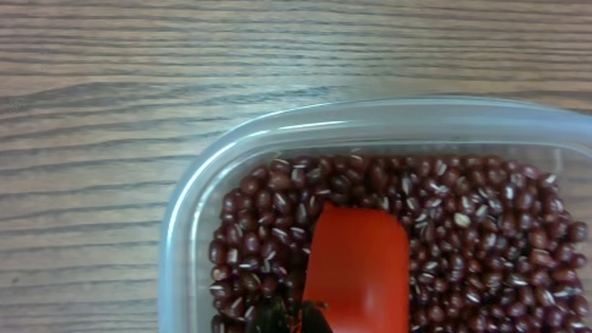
Question: What distance separates the point at (186, 280) from the camera? Use cm.
Answer: 18.1 centimetres

Question: Determine whether the point at (308, 318) is located at a distance greater than 20 centimetres from the camera.
Answer: Nope

Question: The point at (158, 271) — depth? Use cm.
Answer: 18.5 centimetres

